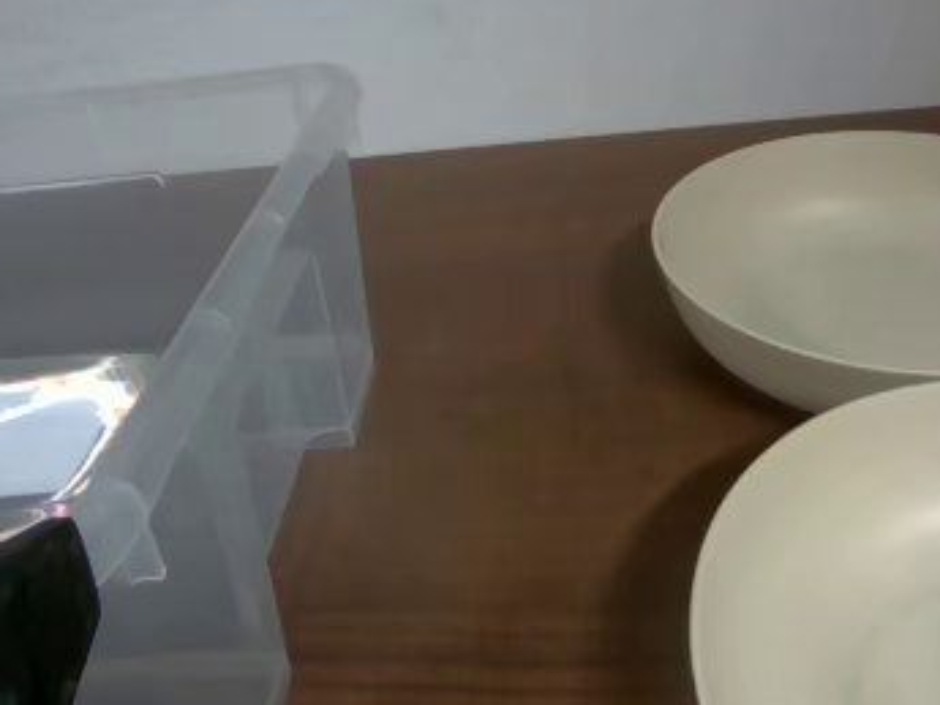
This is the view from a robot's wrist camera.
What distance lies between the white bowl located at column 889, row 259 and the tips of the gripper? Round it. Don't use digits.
thirty-nine centimetres
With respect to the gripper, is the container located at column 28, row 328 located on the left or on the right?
left
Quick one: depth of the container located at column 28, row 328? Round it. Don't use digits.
forty-four centimetres
